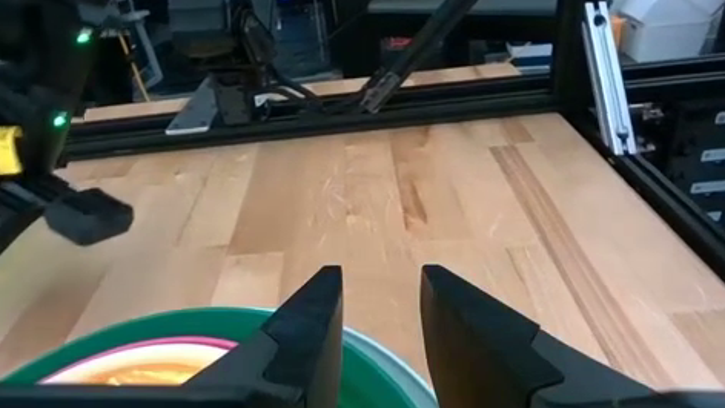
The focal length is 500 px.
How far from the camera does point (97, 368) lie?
0.250 meters

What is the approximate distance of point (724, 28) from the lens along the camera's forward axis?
286.4cm

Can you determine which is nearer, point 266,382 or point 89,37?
point 266,382

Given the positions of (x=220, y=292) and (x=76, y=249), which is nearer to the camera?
(x=220, y=292)

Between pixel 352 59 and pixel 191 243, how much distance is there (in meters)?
0.595

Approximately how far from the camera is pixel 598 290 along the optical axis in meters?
0.322

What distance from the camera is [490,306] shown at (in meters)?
0.086

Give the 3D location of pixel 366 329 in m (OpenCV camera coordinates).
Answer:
(0.002, 0.077, 0.310)

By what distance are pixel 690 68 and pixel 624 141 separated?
186mm

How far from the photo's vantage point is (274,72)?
1.770ft

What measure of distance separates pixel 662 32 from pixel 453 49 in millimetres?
2532

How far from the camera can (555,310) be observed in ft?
1.019

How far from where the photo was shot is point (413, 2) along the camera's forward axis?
80.0 cm

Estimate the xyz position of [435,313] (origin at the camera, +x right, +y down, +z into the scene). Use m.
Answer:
(0.013, 0.020, 0.093)

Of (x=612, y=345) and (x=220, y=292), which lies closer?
(x=612, y=345)

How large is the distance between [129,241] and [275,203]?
0.422 ft

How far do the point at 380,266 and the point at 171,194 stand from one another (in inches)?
9.29

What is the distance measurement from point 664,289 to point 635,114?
305 mm

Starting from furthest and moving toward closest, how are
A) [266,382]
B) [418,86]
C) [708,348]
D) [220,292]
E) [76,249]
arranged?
[418,86] → [76,249] → [220,292] → [708,348] → [266,382]

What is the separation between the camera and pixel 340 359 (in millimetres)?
93

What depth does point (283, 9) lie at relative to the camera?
0.878 m

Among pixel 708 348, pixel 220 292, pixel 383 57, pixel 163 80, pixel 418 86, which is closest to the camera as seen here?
pixel 708 348

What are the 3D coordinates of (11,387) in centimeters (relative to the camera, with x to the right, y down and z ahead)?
(-2.6, 1.3, 3.4)
